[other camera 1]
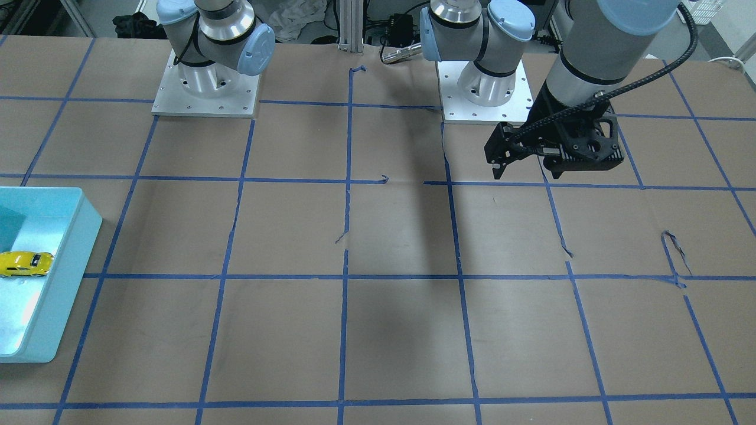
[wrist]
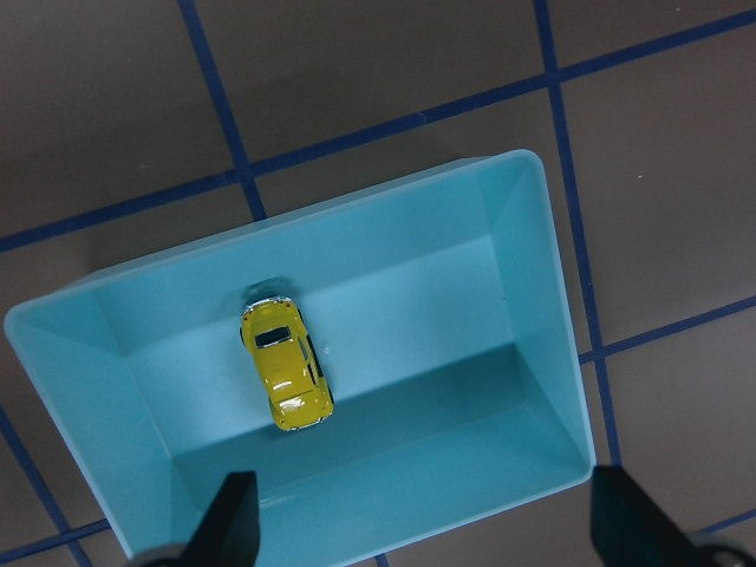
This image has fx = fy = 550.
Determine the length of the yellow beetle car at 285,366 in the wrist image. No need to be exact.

About 0.11 m.

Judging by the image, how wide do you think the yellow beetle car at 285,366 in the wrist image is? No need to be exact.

About 0.05 m.

